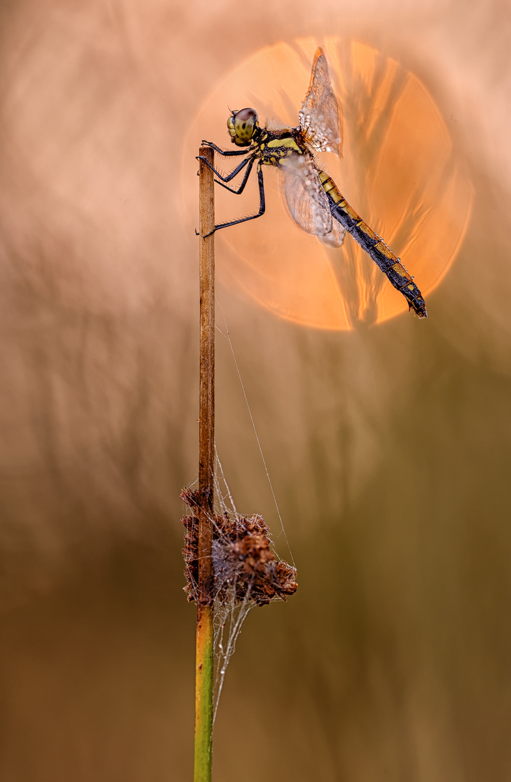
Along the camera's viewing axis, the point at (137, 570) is 2 inches out.
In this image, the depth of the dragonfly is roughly 2 inches.
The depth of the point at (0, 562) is 2 inches.
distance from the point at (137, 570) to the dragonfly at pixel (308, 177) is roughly 2 inches
